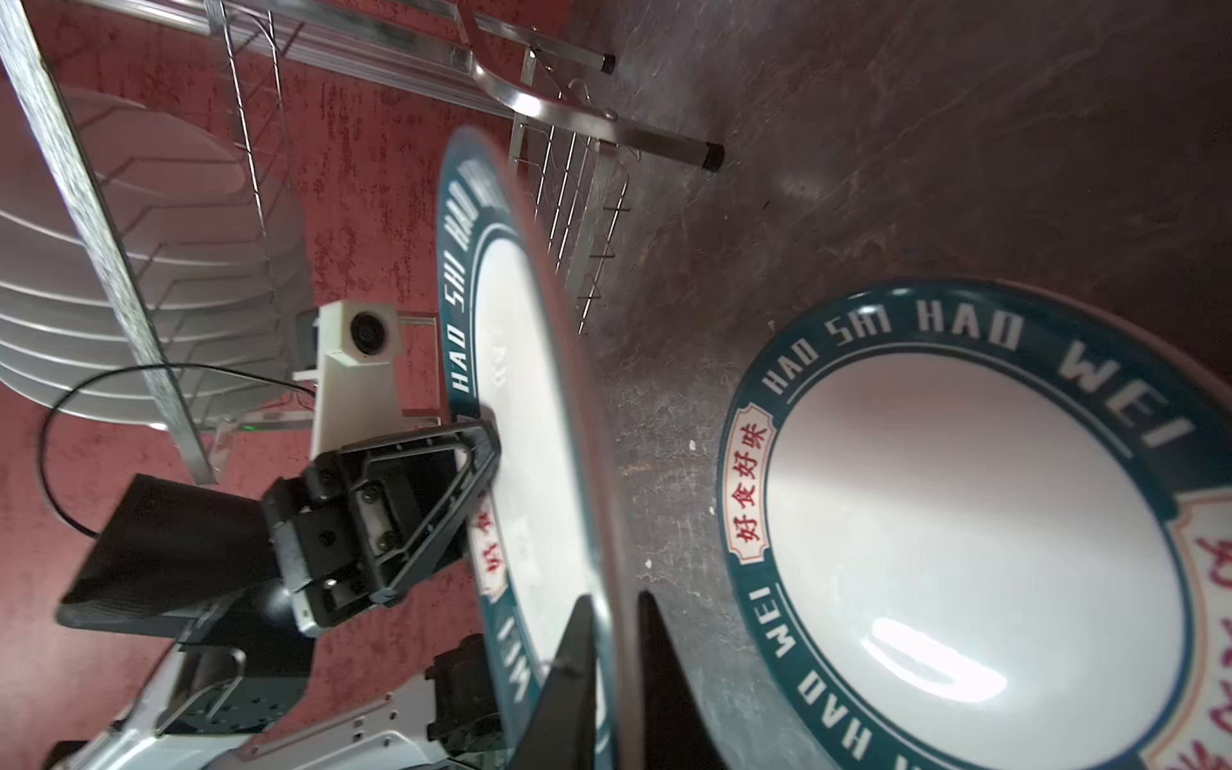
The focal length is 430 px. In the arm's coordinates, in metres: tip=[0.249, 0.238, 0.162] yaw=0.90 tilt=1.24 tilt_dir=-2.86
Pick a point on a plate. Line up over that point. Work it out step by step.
Plate: pixel (973, 490)
Going straight down, the gripper lands at: (970, 549)
Error right in the image: about 0.002 m
Error up in the image: about 0.018 m
Image right, in the arm's axes = (cos(yaw), sin(yaw)) = (cos(0.90), sin(0.90)) = (0.622, 0.783)
Image up, in the arm's axes = (-sin(yaw), cos(yaw)) = (-0.783, 0.622)
Move = error right * image right + error up * image up = 0.002 * (0.622, 0.783) + 0.018 * (-0.783, 0.622) = (-0.013, 0.013) m
Goal = tip + move = (0.249, 0.238) + (-0.013, 0.013) = (0.236, 0.251) m
Distance to move = sqrt((-0.013)^2 + 0.013^2) = 0.018 m
Lined up to begin with (within 0.02 m)? 0.018 < 0.02, so yes
